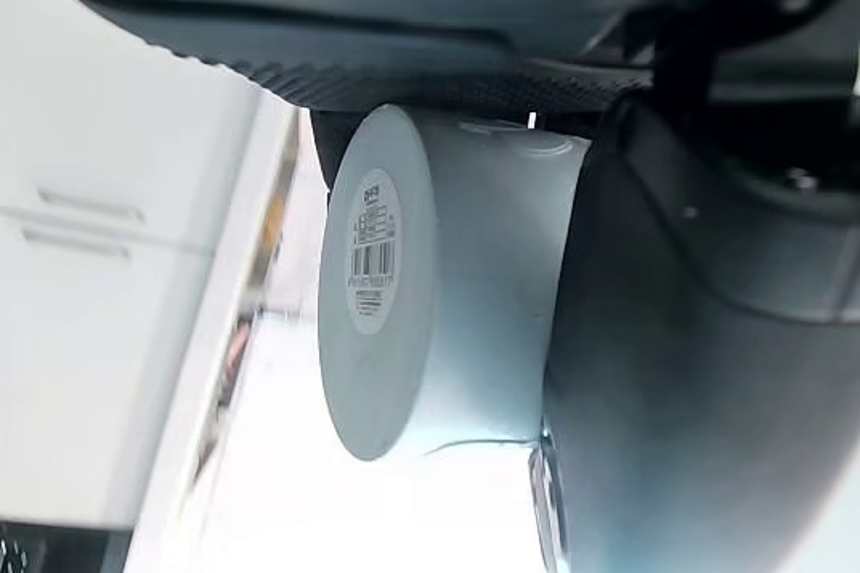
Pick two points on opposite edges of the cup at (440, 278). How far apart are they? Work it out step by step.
True size ≈ 5.5 cm
Opposite edges: (409, 455), (469, 120)
Size in pixels = √((469 - 409)² + (455 - 120)²) = 340 px
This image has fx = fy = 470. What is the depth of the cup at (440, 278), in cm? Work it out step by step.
Distance = focal length · true size / size in pixels = 470 · 5.5 / 340 = 7.6 cm
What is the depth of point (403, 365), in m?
0.073
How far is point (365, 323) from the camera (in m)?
0.087
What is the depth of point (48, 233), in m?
0.665
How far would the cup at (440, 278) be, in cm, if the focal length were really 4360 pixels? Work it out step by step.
Distance = focal length · true size / size in pixels = 4360 · 5.5 / 340 = 70.5 cm
